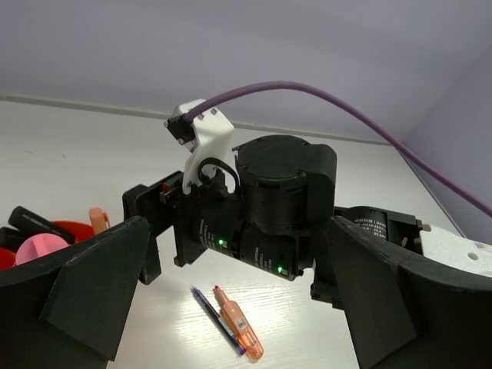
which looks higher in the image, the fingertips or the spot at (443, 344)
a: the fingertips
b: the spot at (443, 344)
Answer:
a
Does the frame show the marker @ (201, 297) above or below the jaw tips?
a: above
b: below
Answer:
b
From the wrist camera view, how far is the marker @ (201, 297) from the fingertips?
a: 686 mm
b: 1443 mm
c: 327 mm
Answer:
c
